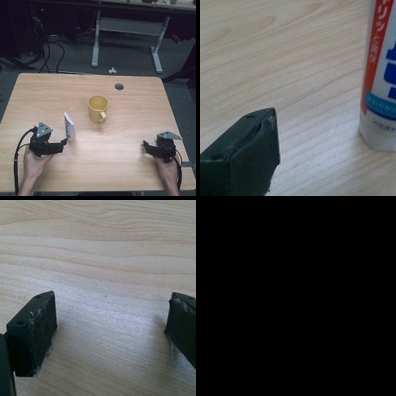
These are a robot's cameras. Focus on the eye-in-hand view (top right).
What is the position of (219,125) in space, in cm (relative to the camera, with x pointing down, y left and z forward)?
(1.9, 5.2, 19.2)

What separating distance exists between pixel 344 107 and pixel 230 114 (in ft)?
0.269

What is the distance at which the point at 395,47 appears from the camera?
10.4 centimetres

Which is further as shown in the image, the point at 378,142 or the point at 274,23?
the point at 274,23

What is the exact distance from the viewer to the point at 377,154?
16.8cm

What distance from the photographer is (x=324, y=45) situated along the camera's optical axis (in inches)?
9.18

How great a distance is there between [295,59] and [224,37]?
0.067m

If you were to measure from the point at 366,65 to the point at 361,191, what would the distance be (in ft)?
0.262

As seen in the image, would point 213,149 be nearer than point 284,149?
Yes

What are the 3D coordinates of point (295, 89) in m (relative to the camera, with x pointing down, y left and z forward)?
(-0.006, 0.001, 0.206)

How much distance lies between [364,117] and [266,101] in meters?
0.079

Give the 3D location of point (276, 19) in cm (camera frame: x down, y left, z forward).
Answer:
(-7.4, 1.9, 25.7)

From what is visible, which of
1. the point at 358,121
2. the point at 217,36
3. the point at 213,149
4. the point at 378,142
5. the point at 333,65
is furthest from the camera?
the point at 217,36

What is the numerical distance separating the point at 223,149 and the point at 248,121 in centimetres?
1.7

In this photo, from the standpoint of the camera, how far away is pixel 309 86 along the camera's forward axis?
8.14 inches

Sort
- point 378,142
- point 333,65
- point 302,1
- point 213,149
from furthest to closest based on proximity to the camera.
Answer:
point 302,1 → point 333,65 → point 378,142 → point 213,149

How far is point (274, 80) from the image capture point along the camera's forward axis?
0.699ft

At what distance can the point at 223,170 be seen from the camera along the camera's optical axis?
0.067 meters

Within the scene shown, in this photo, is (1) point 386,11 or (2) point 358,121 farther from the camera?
(2) point 358,121

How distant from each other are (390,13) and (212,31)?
0.191 m

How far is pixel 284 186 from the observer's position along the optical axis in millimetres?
162

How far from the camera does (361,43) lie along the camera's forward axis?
0.760 ft

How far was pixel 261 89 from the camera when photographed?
8.21 inches
